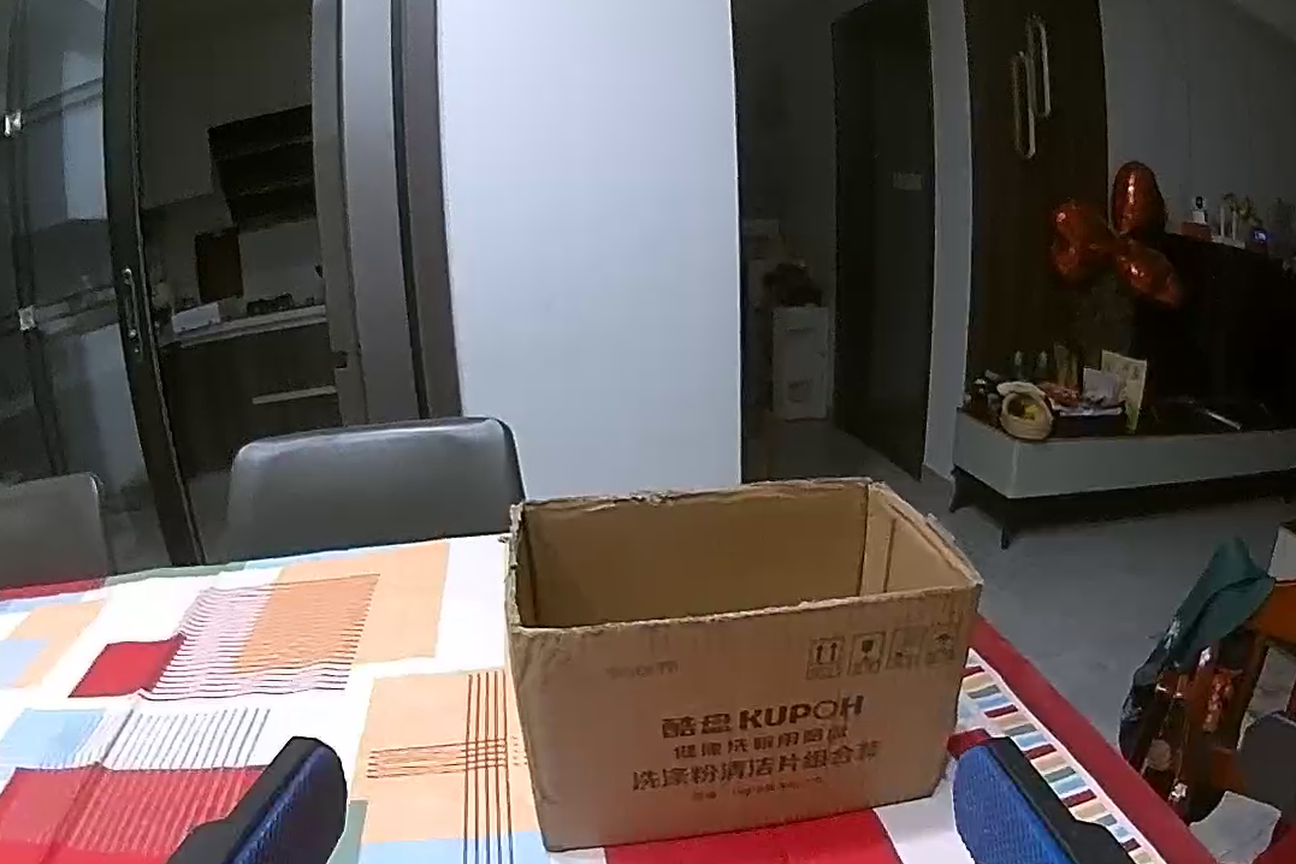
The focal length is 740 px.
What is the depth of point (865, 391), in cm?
341.9
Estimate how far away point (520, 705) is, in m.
0.339
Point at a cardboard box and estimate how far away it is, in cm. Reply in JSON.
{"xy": [749, 657], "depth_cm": 33.7}
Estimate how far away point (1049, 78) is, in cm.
202.7
